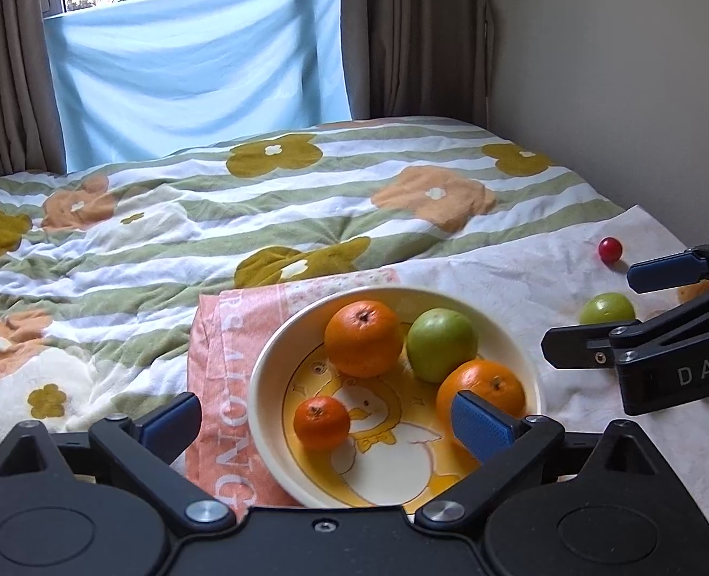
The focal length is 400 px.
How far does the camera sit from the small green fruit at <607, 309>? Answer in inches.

Approximately 11.4 inches.

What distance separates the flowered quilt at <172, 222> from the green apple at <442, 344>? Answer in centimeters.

It's about 74.7 centimeters.

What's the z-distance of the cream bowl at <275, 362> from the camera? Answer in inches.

I'd estimate 10.9 inches.

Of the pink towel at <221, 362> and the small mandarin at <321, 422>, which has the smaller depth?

Should be the small mandarin.

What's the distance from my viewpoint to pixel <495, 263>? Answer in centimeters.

Roughly 40.3 centimeters.

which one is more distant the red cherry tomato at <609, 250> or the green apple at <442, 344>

The red cherry tomato, I'd say.

